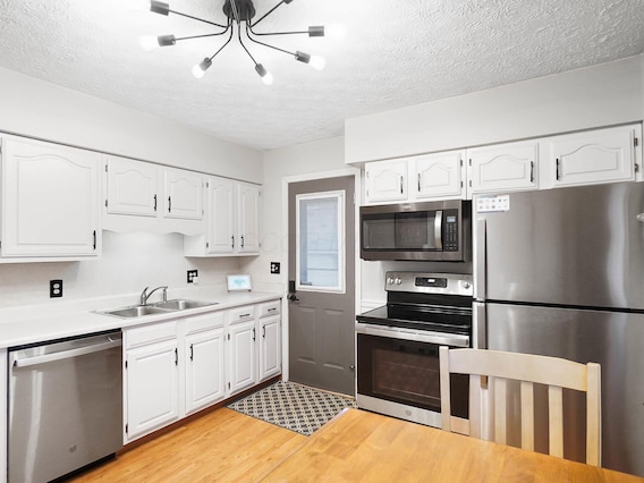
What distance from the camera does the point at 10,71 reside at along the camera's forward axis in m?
2.14

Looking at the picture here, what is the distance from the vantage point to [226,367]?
125 inches

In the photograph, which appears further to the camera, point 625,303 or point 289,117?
point 289,117

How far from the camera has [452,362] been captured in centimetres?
142

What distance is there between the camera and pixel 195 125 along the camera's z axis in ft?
10.3

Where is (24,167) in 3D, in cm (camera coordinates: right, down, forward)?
(-178, -45, 221)

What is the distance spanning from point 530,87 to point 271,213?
2542mm

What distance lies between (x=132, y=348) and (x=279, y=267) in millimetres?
1733

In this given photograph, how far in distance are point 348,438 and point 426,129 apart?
7.30 ft

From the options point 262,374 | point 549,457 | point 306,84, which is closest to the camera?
point 549,457

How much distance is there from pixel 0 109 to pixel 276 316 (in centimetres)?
263

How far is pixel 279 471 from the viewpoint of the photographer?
3.31ft

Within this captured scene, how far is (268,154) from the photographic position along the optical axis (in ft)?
13.3

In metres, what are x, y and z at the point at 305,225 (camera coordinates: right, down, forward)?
(-0.17, -0.16, 3.78)

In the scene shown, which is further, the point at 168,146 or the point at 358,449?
the point at 168,146

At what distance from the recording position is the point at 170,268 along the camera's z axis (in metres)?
3.43

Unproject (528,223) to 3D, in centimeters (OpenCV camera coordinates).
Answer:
(111, -10, 207)

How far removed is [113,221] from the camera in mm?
2682

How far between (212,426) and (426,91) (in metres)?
2.88

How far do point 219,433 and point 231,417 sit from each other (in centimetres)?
25

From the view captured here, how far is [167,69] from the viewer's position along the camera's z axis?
2.17 m

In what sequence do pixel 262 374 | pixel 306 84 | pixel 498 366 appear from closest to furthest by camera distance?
1. pixel 498 366
2. pixel 306 84
3. pixel 262 374
